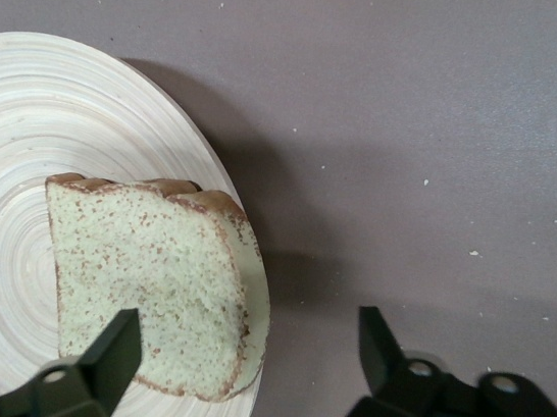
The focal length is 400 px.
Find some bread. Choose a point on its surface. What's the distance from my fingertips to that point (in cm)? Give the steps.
Where the fingertips would meet: at (249, 317), depth ≈ 16.4 cm
Bread: at (141, 275), depth ≈ 19.2 cm
Ahead = object depth − fingertip depth = 19.2 − 16.4 = 2.8 cm
Right of the fingertips ≈ -5.5 cm
Down from the fingertips ≈ -1.0 cm
Straight-line distance = √(ahead² + right² + down²) = √(2.8² + (-5.5)² + (-1.0)²) = 6.3 cm
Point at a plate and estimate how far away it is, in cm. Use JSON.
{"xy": [8, 153], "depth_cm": 24.9}
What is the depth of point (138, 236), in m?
0.189
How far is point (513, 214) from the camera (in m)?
0.196
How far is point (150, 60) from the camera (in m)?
0.244
